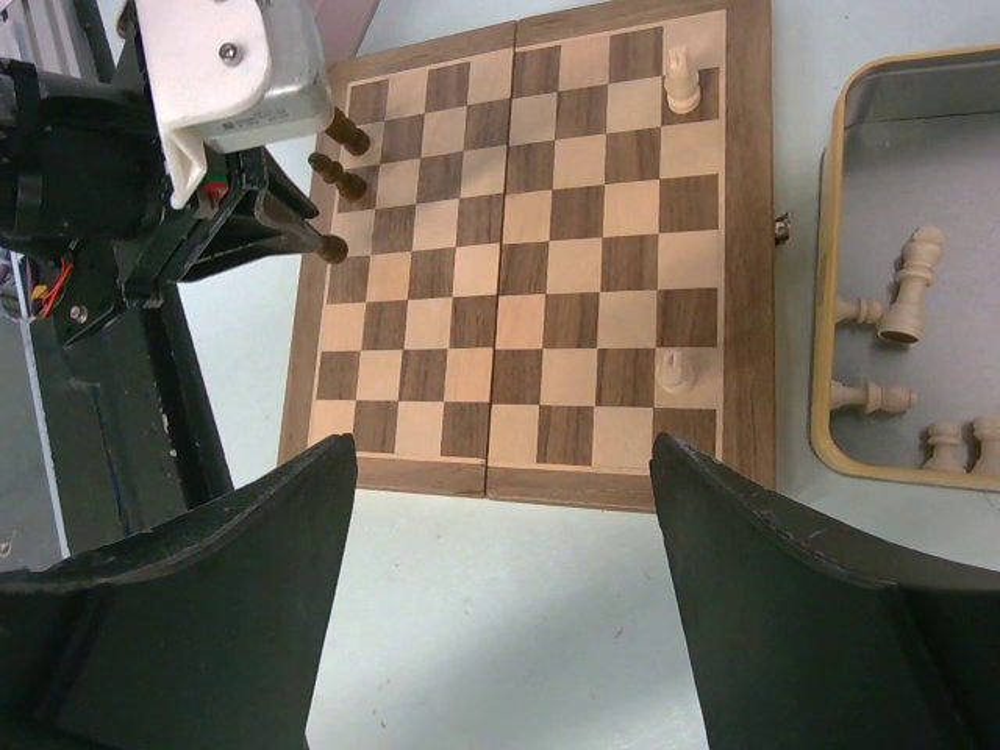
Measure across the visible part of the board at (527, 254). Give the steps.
Physical size: about 24.2 cm
Edges: (352, 254), (769, 254)
Apparent size = 769 - 352 = 417 px
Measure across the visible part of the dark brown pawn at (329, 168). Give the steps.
Physical size: about 4.0 cm
Edges: (313, 153), (361, 196)
Apparent size = sqrt((361 - 313)^2 + (196 - 153)^2) = 64 px
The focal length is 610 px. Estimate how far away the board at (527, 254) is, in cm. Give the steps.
Depth = focal length * physical size / apparent size = 610 * 24.2 / 417 = 35.4 cm
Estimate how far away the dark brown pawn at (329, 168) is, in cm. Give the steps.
Depth = focal length * physical size / apparent size = 610 * 4.0 / 64 = 38.1 cm
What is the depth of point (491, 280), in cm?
34.6
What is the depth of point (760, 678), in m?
0.09
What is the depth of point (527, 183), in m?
0.35
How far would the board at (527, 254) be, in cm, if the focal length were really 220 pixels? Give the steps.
Depth = focal length * physical size / apparent size = 220 * 24.2 / 417 = 12.8 cm
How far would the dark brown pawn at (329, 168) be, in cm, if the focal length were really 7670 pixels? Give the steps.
Depth = focal length * physical size / apparent size = 7670 * 4.0 / 64 = 479.4 cm
